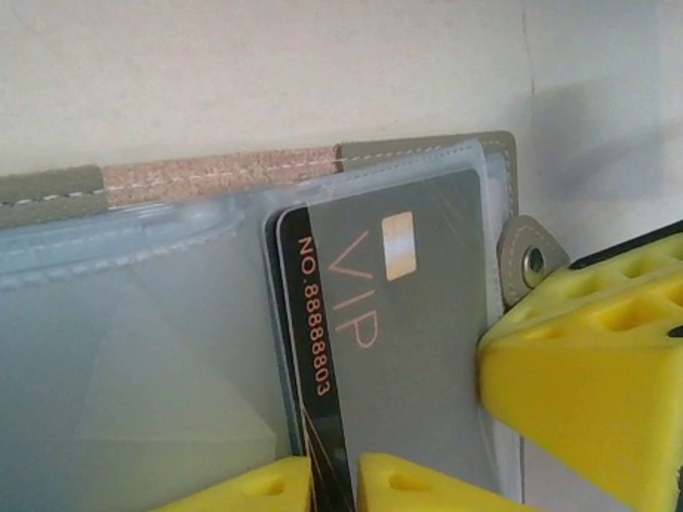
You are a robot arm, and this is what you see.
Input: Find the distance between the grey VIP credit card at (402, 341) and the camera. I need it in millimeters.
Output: 116 millimeters
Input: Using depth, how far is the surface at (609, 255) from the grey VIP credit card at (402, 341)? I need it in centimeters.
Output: 6.4 centimeters
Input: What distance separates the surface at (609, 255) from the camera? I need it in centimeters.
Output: 14.5 centimeters
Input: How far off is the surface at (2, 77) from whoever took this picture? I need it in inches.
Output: 2.6 inches
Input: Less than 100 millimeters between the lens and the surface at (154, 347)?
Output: yes
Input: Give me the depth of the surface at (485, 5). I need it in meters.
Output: 0.135 meters
